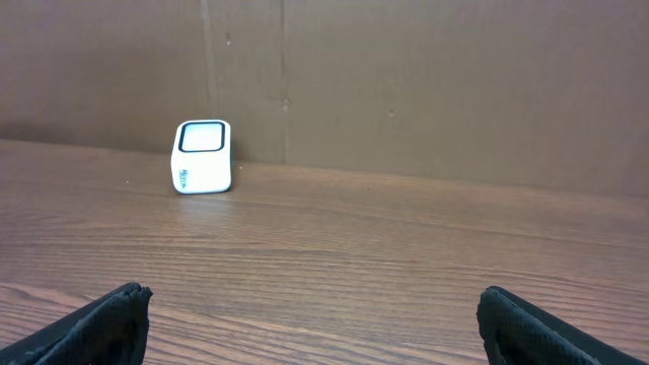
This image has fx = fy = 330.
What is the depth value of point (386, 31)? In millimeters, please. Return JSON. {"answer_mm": 527}
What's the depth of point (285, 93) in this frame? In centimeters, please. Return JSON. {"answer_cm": 59.7}
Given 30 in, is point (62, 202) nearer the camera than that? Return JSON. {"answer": true}
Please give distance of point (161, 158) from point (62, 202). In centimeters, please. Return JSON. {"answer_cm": 19.8}
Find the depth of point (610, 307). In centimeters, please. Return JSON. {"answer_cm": 33.9}
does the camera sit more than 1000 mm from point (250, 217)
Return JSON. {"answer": false}
